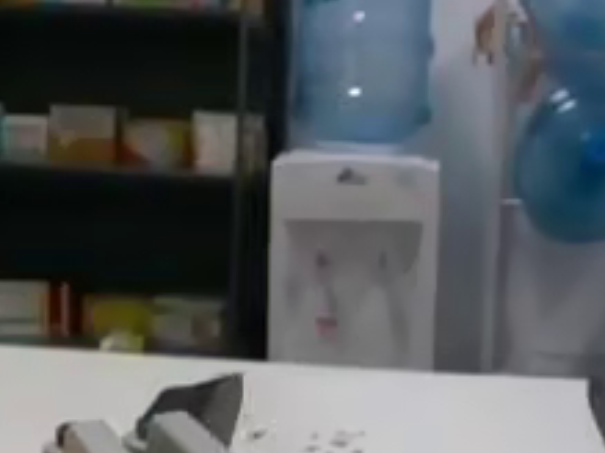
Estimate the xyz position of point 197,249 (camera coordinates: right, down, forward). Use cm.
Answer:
(-22.3, 4.8, 200.6)

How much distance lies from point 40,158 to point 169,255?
1.109 feet

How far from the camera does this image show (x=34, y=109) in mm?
2059

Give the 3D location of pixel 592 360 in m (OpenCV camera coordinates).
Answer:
(0.614, 0.282, 1.906)

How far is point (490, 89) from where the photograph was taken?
6.101 ft

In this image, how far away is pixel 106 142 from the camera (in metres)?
1.917

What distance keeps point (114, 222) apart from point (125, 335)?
0.953ft

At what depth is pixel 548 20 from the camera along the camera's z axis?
149.5 centimetres

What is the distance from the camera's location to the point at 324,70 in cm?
165.1

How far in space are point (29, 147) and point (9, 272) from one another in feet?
0.994

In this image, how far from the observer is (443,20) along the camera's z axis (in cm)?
186.6

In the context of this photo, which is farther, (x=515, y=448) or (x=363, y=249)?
(x=363, y=249)

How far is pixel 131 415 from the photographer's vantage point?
2.071 feet

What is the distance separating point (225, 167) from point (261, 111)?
0.822 feet

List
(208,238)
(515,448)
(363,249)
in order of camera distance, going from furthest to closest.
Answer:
(208,238), (363,249), (515,448)

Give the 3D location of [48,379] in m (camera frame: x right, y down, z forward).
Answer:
(-0.187, 0.112, 0.700)

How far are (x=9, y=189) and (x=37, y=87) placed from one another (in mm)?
233

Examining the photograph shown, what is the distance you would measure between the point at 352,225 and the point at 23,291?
791 mm

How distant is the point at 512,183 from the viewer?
1612mm

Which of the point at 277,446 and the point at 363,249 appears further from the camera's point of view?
the point at 363,249

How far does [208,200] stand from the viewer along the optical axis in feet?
6.507

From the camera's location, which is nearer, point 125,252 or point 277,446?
point 277,446

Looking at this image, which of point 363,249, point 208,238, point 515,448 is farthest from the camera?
point 208,238
